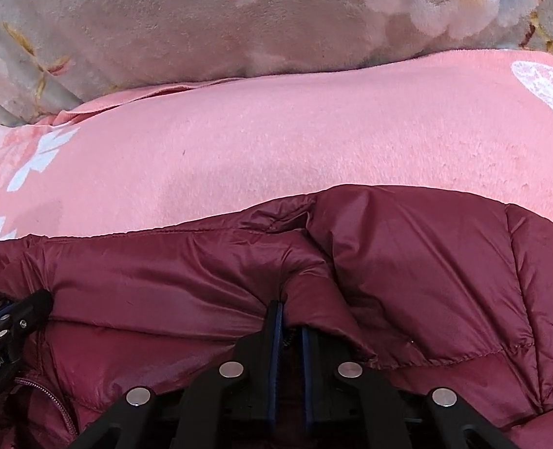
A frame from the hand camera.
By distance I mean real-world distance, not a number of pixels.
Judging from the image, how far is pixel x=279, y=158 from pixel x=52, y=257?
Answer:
Roughly 16.1 cm
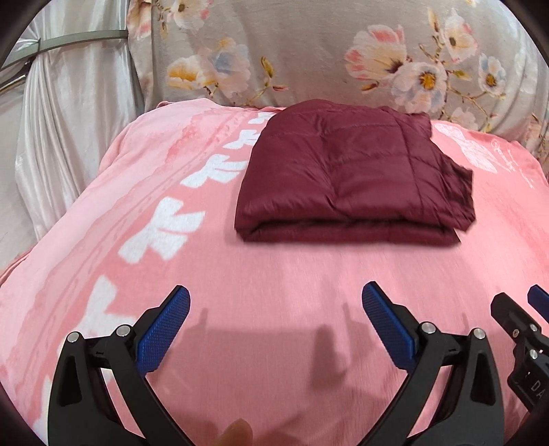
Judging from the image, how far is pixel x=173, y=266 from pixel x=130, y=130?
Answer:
Roughly 53.5 cm
